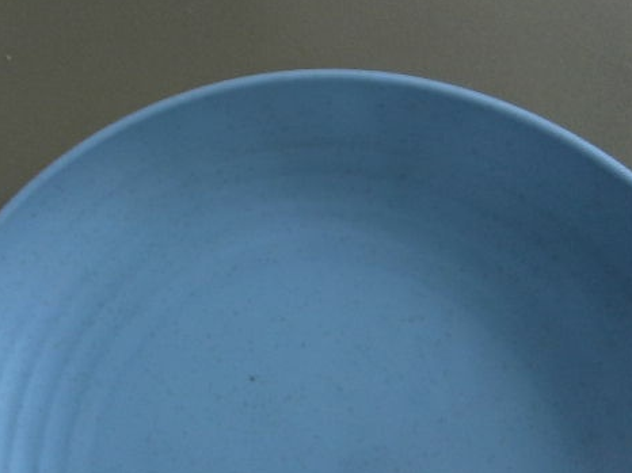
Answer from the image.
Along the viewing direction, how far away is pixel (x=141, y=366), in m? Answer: about 0.178 m
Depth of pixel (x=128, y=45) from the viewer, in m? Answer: about 0.189 m
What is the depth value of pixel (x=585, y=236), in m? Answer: about 0.155 m
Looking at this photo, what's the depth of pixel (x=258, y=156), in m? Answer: about 0.166 m
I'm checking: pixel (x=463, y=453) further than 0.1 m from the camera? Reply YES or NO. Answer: YES
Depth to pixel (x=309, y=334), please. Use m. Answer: about 0.174 m
